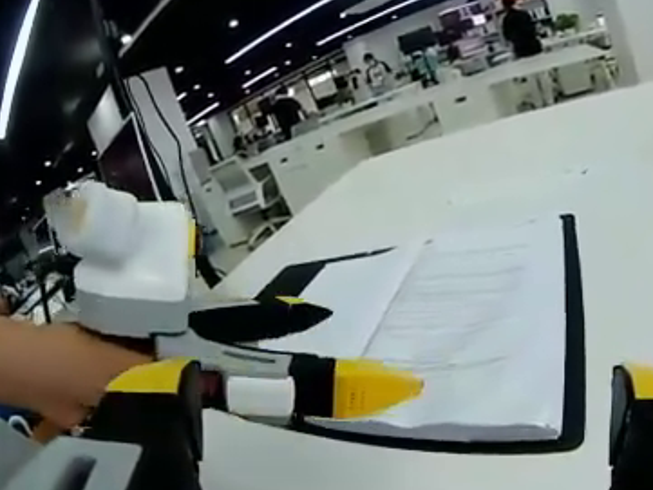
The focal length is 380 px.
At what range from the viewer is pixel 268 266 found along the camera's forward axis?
0.747m

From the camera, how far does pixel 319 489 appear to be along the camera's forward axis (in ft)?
0.810

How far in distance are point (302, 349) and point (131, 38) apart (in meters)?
4.385

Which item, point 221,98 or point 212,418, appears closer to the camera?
point 212,418

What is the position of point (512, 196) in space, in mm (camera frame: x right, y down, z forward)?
(281, -72, 528)

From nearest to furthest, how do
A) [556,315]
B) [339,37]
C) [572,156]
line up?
[556,315] → [572,156] → [339,37]

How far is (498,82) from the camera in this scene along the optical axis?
6.752 feet

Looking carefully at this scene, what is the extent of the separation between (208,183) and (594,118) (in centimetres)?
359.0

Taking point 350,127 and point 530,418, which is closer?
point 530,418

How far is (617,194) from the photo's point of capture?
1.239 ft

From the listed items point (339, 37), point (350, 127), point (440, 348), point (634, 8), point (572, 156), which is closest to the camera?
point (440, 348)

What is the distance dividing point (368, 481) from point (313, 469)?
5.1cm

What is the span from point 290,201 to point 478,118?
1.677 metres

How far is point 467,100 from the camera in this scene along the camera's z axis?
2197mm

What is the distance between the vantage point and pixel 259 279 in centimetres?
70.4

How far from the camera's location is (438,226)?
553mm

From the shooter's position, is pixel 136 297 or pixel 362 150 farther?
pixel 362 150

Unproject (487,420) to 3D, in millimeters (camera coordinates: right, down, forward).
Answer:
(100, 119, 217)

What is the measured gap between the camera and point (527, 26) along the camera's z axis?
11.160 ft

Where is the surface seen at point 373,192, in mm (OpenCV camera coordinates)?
(110, -124, 893)

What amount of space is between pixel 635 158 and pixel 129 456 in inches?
25.63

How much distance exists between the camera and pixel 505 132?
2.811 ft

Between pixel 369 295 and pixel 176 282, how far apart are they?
30.6 cm
